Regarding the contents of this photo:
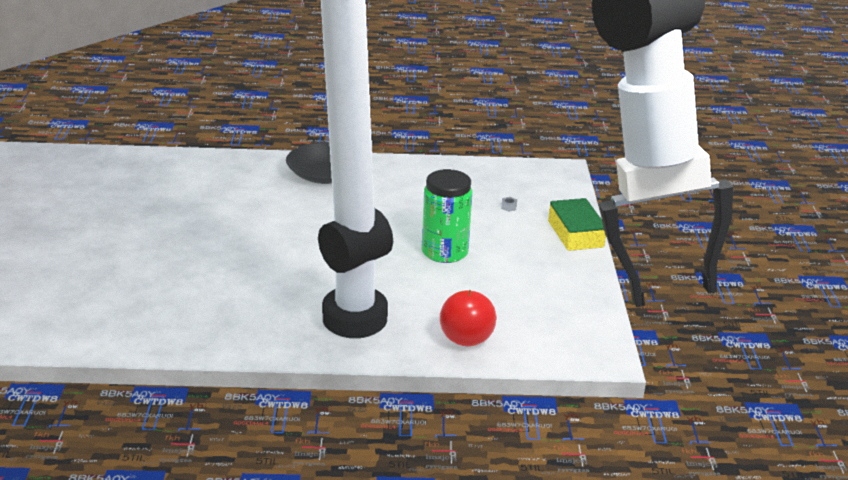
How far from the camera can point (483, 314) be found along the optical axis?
159.7 centimetres

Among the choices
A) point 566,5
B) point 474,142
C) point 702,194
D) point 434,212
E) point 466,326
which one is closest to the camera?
point 466,326

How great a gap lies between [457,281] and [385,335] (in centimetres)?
18.0

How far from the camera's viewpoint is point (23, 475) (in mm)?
2532

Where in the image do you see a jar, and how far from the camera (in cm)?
[446,216], 177.3 cm

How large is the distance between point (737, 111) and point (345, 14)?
10.327ft

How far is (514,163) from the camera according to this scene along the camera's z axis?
6.969 ft

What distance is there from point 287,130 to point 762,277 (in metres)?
1.669

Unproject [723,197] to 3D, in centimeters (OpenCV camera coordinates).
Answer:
(29.2, -4.1, 114.7)

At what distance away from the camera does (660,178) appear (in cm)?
112.6

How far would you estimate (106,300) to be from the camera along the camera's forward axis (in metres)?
1.700

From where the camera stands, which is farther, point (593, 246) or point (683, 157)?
point (593, 246)

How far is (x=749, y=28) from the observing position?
508.2 centimetres

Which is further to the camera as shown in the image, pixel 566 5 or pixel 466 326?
pixel 566 5

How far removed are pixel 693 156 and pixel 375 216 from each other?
23.04 inches

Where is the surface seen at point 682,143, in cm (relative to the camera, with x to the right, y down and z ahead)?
(24.2, -9.0, 110.0)

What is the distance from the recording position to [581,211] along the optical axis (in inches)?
74.75

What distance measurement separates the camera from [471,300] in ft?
5.263
